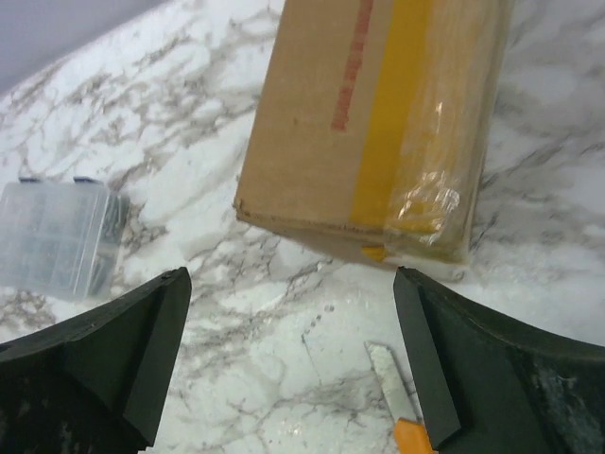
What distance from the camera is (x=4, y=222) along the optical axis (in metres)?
0.50

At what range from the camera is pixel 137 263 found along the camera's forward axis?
0.43 meters

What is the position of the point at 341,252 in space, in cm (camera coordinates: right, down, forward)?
(2.7, 1.7, 27.7)

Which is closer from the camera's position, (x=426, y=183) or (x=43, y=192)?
(x=426, y=183)

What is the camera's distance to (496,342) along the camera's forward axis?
7.3 cm

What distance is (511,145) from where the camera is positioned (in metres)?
0.29

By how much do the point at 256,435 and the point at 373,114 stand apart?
287 millimetres

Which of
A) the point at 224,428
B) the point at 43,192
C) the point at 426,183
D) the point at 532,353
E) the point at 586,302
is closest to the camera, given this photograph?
the point at 532,353

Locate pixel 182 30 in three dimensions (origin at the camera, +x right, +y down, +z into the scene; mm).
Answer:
(-160, -260, 481)

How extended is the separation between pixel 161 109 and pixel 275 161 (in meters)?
0.33

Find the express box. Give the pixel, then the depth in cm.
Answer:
(378, 122), 18.3 cm

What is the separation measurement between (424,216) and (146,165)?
0.39 meters

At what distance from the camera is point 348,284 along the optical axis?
0.32 m

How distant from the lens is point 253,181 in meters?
0.20

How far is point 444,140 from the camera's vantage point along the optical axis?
0.561 feet

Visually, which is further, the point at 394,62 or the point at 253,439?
the point at 253,439

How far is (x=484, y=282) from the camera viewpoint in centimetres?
27.4

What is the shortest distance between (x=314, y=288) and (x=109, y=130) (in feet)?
1.23
